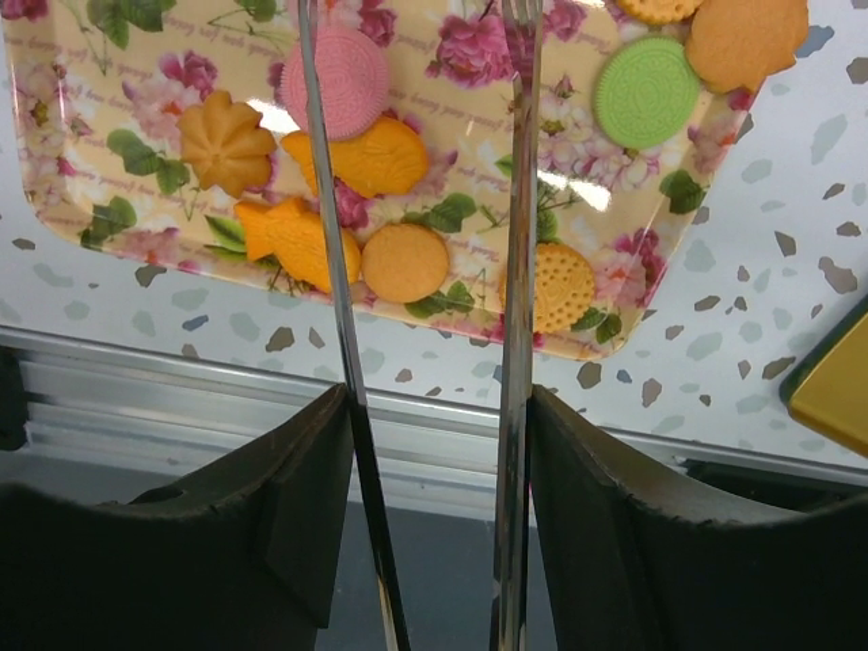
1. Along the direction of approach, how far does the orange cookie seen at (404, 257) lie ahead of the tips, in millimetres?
112
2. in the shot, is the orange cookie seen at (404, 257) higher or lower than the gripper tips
higher
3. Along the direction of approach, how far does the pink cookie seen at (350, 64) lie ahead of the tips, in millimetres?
133
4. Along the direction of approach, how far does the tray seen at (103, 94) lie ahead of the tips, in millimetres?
142
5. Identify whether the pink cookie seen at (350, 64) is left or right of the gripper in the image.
left
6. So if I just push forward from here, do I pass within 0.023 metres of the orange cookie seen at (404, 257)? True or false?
false
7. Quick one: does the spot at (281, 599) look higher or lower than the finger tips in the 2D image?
lower
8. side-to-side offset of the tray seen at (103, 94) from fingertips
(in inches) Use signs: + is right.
-5.7
